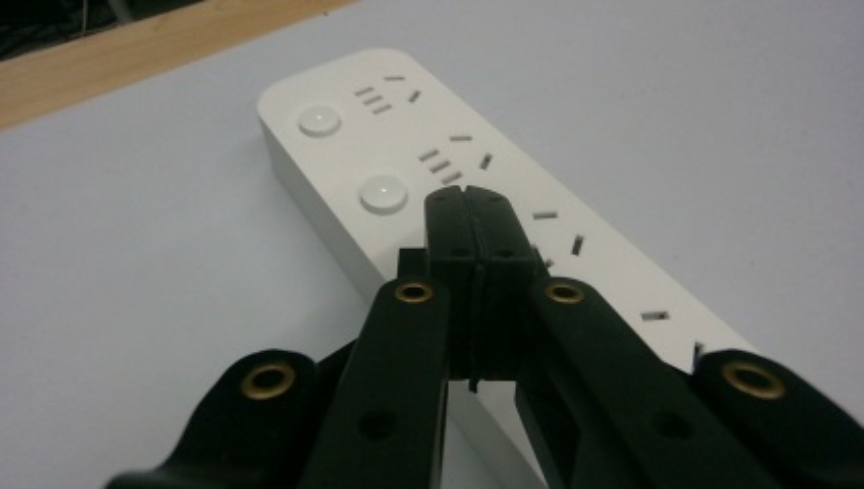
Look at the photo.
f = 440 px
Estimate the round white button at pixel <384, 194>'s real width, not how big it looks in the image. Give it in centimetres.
1.4 cm
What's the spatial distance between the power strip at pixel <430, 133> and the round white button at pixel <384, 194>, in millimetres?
34 mm
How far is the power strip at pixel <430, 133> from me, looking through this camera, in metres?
0.156 m
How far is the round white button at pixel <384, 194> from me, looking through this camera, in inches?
5.4 in
